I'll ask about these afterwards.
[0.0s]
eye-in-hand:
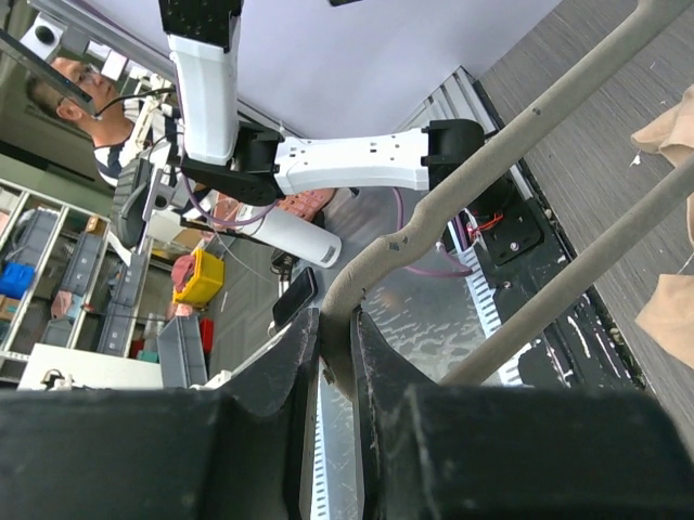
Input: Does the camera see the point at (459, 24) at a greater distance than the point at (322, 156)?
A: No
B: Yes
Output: B: Yes
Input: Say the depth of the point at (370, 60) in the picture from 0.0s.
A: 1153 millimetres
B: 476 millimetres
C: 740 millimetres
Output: C: 740 millimetres
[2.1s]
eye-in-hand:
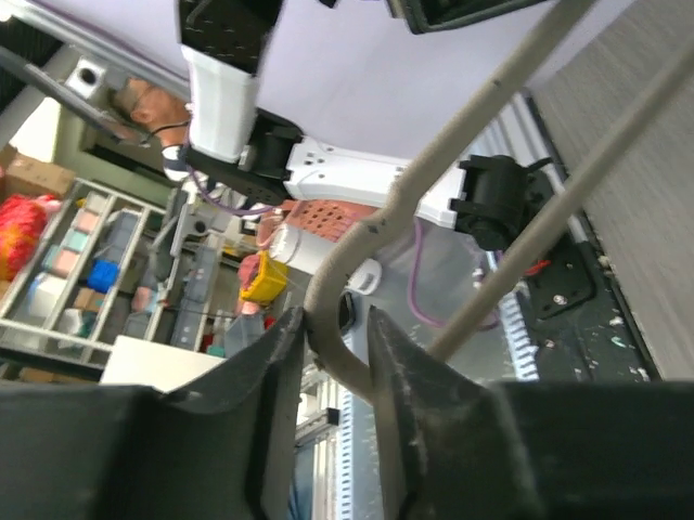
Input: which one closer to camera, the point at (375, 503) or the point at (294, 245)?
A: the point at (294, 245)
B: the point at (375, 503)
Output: B: the point at (375, 503)
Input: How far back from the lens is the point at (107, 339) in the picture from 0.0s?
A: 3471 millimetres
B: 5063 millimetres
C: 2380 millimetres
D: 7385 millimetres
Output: A: 3471 millimetres
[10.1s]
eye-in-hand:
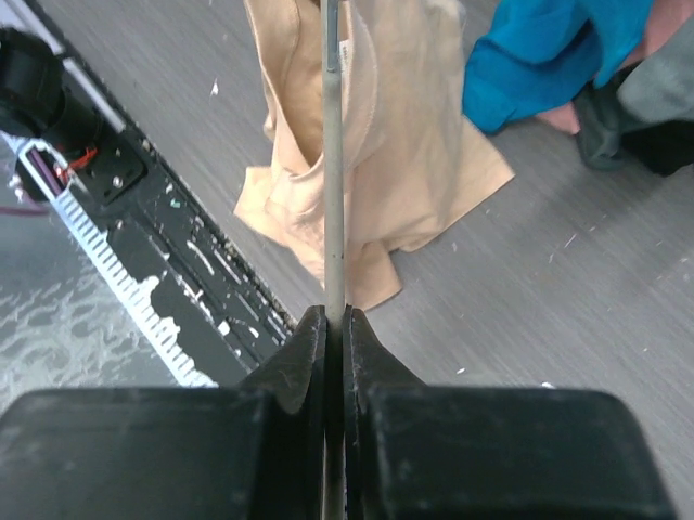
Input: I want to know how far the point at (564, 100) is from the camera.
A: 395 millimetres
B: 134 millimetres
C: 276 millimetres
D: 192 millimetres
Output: A: 395 millimetres
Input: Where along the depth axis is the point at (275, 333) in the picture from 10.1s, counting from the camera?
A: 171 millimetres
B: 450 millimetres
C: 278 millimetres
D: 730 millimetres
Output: B: 450 millimetres
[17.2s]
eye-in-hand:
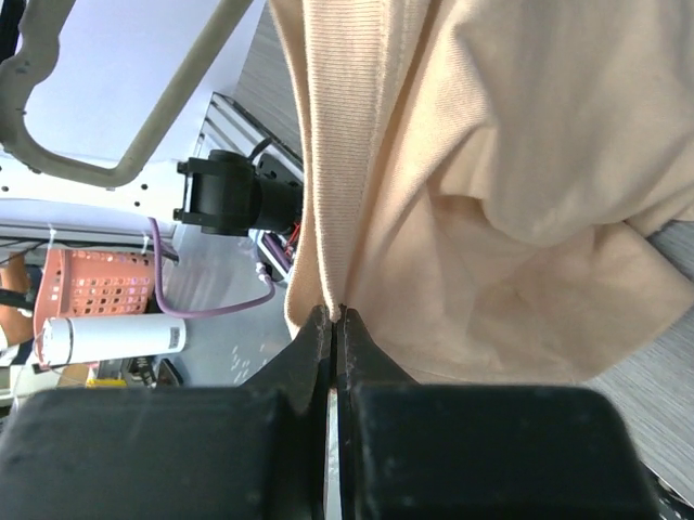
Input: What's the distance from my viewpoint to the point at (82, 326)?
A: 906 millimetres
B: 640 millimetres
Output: B: 640 millimetres
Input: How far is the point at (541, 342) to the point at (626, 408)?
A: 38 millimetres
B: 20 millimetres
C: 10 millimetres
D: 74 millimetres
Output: D: 74 millimetres
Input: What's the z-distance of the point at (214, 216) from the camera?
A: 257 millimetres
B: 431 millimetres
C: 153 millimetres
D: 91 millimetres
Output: B: 431 millimetres
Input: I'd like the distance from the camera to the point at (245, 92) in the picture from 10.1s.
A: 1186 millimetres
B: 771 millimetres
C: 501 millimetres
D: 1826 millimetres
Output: C: 501 millimetres
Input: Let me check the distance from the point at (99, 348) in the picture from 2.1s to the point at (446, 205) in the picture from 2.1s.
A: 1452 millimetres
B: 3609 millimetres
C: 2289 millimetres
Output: B: 3609 millimetres
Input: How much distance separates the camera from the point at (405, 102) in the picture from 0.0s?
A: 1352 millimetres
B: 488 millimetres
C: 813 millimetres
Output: C: 813 millimetres
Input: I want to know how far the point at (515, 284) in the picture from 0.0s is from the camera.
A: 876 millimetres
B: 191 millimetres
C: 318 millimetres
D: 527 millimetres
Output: D: 527 millimetres
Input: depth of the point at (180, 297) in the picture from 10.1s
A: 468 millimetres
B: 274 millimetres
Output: A: 468 millimetres
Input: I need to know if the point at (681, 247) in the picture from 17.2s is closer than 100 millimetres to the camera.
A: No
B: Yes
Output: A: No
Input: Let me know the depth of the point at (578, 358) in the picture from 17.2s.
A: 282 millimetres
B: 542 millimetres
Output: A: 282 millimetres
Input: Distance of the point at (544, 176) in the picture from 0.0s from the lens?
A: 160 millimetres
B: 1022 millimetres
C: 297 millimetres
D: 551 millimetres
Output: D: 551 millimetres
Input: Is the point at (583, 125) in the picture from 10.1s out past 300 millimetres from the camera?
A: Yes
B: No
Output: A: Yes
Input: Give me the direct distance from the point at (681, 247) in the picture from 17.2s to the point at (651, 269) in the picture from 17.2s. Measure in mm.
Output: 23 millimetres
